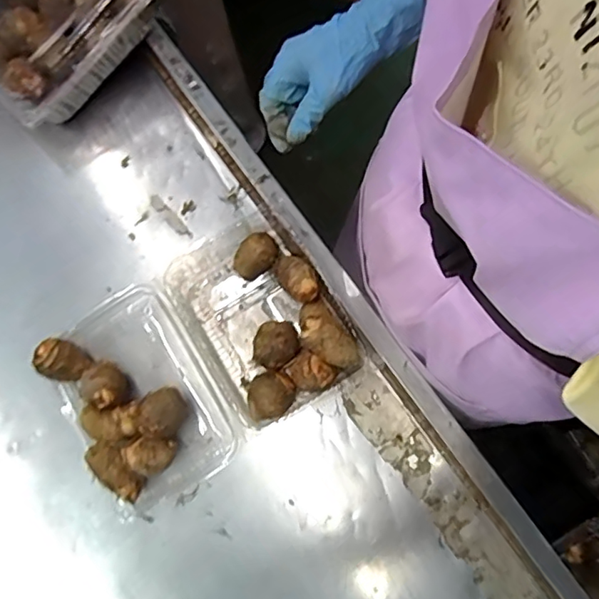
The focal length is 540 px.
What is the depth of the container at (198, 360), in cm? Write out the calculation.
Edge pixels: (115, 493), (346, 329)
Real size ≈ 24.8 cm
Size in pixels = √((346 − 115)² + (493 − 329)²) = 283 px
Distance = focal length × real size ÷ size in pixels = 540 × 24.8 ÷ 283 = 47.3 cm
